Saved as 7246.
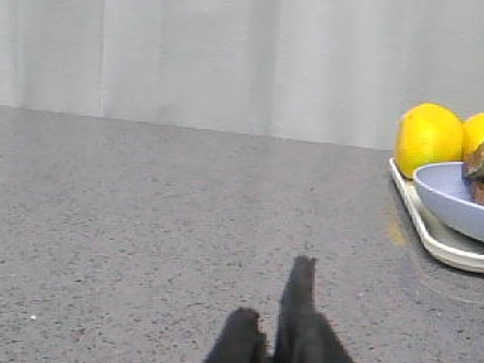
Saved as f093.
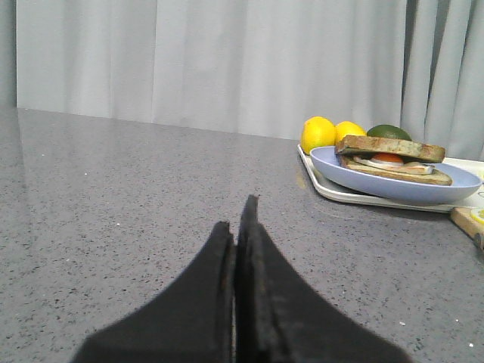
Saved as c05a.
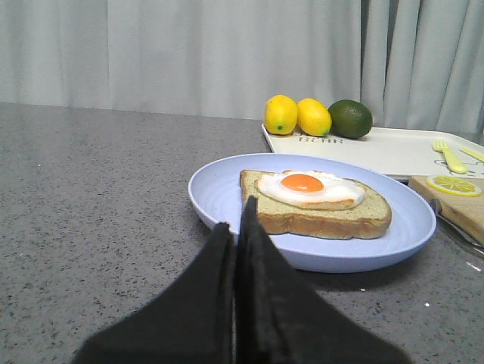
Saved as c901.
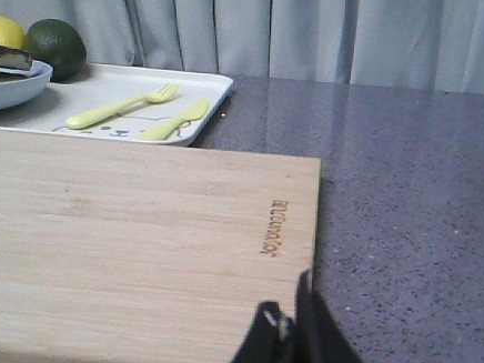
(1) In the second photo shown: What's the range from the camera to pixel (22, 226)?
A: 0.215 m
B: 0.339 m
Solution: B
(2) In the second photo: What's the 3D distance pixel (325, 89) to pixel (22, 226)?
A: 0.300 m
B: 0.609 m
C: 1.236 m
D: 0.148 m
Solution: B
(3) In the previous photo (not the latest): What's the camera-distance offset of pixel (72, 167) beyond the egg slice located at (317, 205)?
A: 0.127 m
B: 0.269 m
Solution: A
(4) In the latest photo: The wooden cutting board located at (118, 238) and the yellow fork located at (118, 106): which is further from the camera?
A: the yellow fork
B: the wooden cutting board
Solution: A
